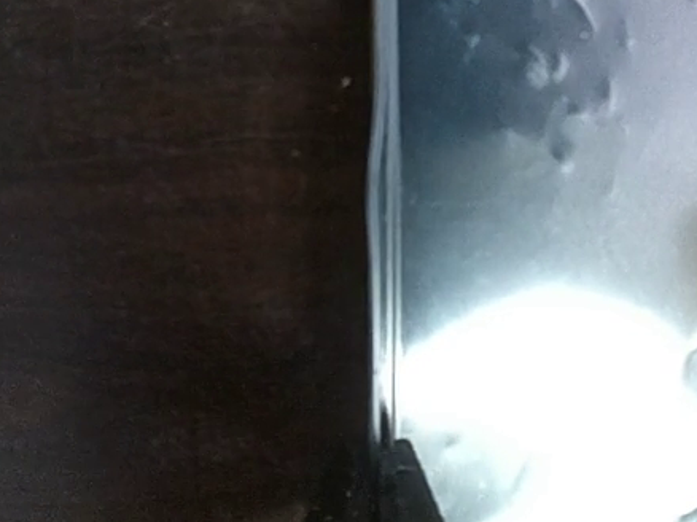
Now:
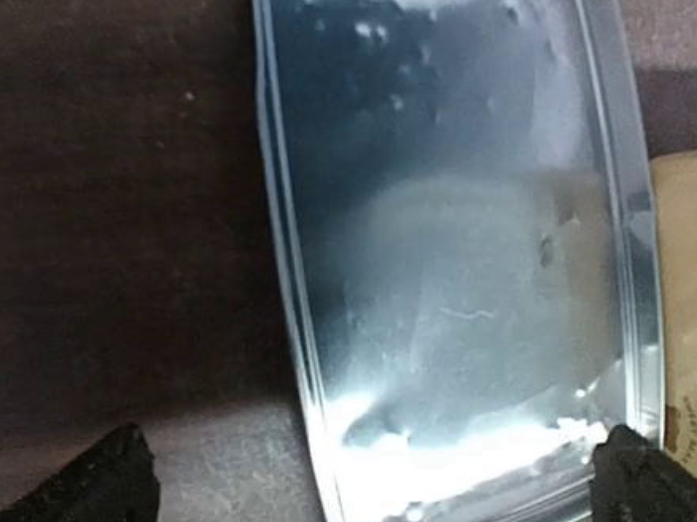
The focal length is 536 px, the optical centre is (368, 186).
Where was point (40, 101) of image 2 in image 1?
[109, 74]
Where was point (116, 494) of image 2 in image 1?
on the gripper
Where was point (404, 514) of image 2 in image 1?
out of view
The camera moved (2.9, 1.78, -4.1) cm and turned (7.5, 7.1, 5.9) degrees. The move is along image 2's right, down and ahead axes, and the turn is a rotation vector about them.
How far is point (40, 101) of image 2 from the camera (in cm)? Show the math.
Same point in image 1: (109, 74)
Lens distortion: too large to triangulate
Estimated depth ≈ 11.4 cm
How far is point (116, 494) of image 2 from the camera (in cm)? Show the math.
Same point in image 1: it moves with the camera, so can't triangulate
Estimated depth ≈ 7.7 cm
